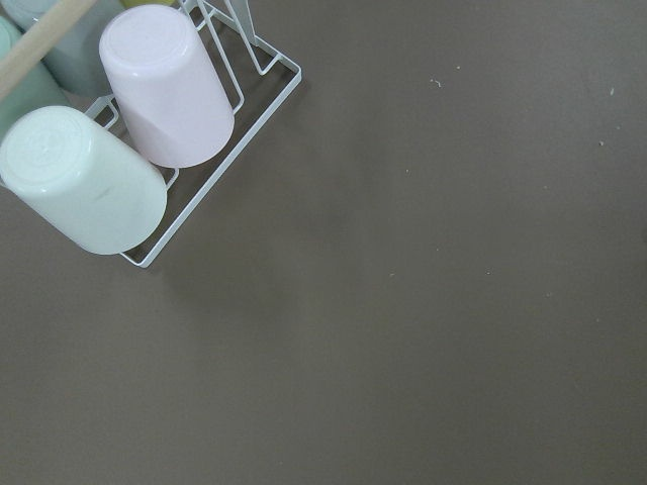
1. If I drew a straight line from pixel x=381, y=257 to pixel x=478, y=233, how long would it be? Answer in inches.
about 3.5 inches
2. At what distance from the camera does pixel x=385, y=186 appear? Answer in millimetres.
about 419 millimetres
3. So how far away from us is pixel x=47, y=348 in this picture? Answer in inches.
about 15.3 inches
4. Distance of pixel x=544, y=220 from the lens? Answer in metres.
about 0.415 metres
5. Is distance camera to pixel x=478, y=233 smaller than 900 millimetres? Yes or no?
yes
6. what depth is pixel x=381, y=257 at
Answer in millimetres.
about 407 millimetres
